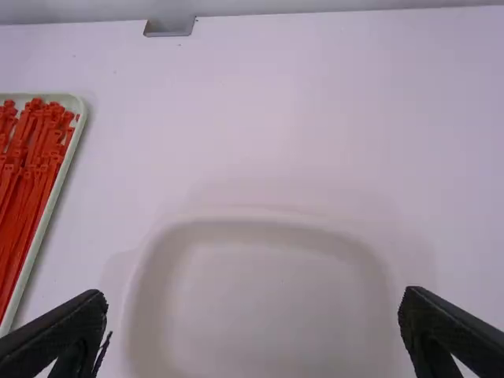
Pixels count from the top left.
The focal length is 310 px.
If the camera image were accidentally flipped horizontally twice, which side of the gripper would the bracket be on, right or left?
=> left
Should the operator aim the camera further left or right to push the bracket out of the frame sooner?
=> right
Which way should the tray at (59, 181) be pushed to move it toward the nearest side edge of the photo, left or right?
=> left
